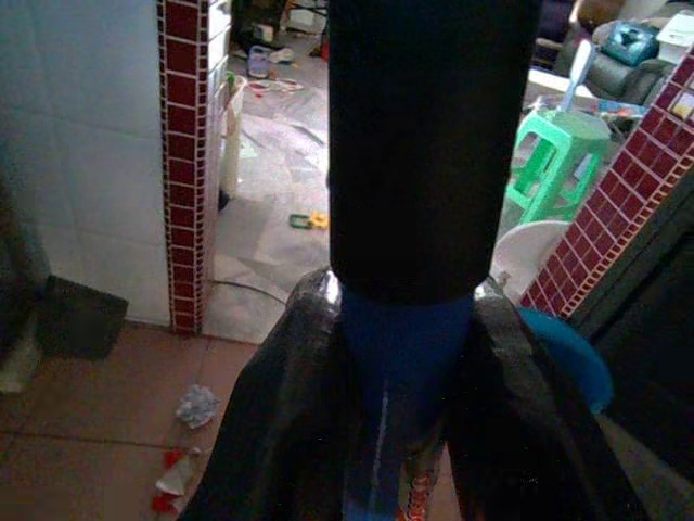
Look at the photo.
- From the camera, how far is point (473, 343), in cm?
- 7 centimeters
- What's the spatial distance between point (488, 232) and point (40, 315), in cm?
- 109 centimeters
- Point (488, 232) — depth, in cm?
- 6 centimeters
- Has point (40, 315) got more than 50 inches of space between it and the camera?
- no
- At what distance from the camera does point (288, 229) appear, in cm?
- 145 centimeters
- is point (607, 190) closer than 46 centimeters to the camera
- no
